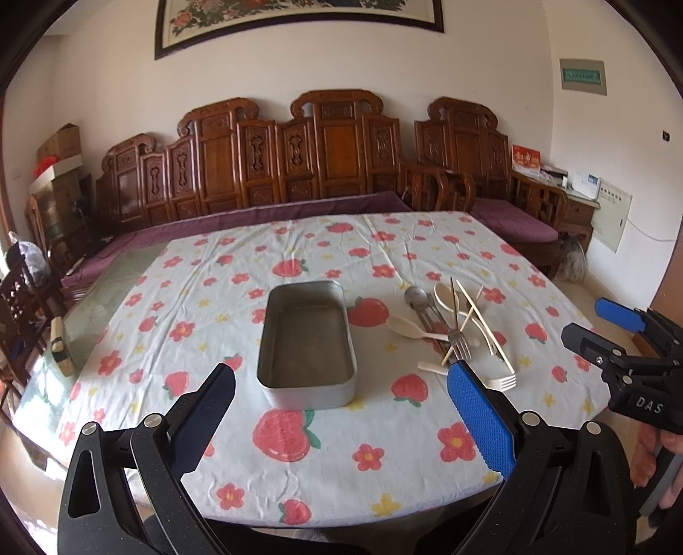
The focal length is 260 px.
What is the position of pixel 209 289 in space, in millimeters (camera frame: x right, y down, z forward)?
(-292, -2, 532)

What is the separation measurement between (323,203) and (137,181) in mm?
1264

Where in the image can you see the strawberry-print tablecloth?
(299,461)

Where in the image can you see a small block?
(59, 346)

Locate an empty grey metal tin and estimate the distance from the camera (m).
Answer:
(307, 340), 0.406 m

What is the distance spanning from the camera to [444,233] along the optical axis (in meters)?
0.72

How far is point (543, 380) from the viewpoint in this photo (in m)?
0.30

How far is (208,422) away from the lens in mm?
82

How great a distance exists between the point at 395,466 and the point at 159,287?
64.0 centimetres

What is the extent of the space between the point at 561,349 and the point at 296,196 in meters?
1.39

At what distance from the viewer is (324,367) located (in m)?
0.36

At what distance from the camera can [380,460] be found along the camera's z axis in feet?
0.82

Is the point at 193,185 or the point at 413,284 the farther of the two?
the point at 193,185

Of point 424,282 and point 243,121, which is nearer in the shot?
point 424,282

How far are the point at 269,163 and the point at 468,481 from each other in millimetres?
1524

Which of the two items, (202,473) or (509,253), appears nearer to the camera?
(202,473)

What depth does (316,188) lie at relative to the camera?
4.531 ft

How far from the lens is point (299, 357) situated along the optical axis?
379mm

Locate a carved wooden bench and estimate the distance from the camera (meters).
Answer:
[299, 162], 1.315 meters

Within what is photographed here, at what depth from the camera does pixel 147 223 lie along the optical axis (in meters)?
1.32

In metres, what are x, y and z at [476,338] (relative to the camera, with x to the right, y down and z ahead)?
(0.224, 0.079, 0.391)
